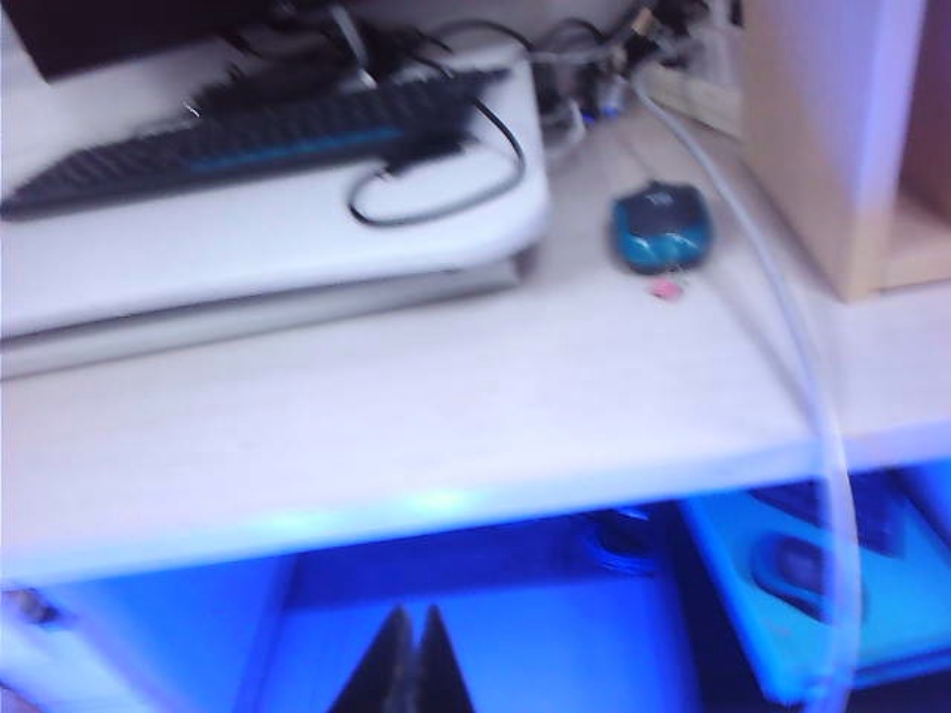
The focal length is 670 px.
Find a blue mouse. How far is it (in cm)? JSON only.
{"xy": [661, 222], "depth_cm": 39.8}
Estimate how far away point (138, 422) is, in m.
0.400
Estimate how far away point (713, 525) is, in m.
0.575
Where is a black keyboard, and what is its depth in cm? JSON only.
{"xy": [394, 122], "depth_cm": 50.1}
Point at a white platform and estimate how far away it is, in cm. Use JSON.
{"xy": [556, 394], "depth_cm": 34.0}
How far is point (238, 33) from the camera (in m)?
0.671
